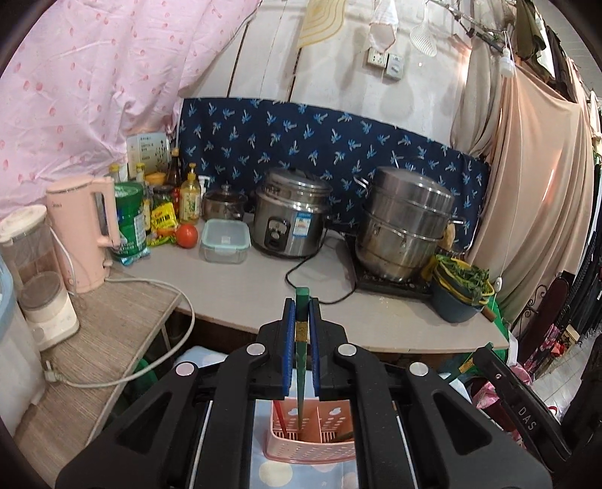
**Question:** How far is the spot at (375,306) away from the spot at (329,386) (inches)? Round it.
**Answer:** 25 in.

**Question:** Identify whichever of the spot at (374,200) and the spot at (329,386) lies farther from the camera.
**Answer:** The spot at (374,200).

**Question:** Let me check the distance from the spot at (374,200) to the spot at (274,228). (in inches) Round it.
**Answer:** 12 in.

**Question:** What's the z-distance of the spot at (130,142) from the camera (inches)? Round it.
**Answer:** 25 in.

**Question:** How far do you reckon the spot at (380,66) is from the spot at (130,142) (inches)? Round it.
**Answer:** 43 in.

